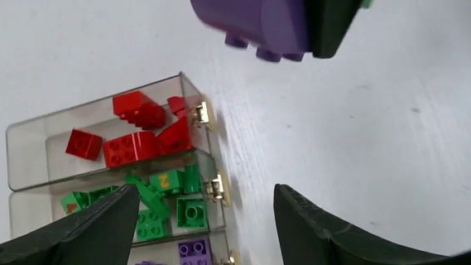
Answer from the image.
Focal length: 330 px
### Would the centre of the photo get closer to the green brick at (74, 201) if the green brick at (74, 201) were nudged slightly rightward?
Yes.

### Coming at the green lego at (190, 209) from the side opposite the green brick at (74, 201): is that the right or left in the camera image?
Right.

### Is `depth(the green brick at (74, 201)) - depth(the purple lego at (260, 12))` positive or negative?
Positive.

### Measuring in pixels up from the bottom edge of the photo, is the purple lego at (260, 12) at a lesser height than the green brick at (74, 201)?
No.

